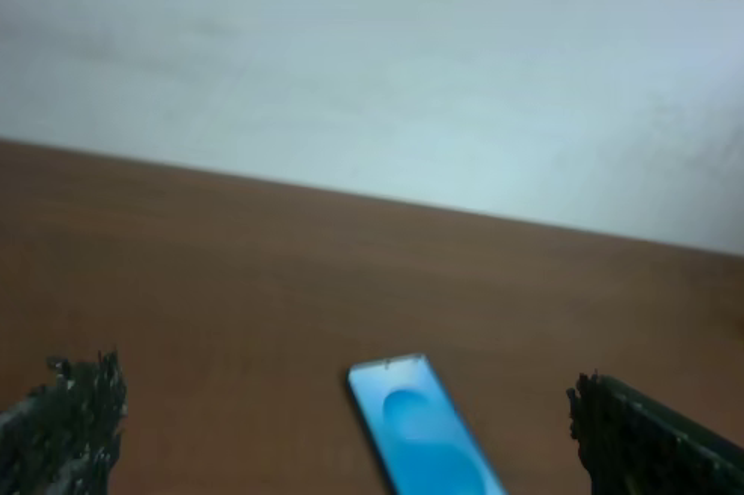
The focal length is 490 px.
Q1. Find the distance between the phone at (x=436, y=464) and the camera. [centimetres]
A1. 34.1

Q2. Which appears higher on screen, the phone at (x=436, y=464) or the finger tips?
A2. the finger tips

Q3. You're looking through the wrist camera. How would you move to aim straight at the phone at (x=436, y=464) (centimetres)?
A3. 5.5 right, 22.9 down

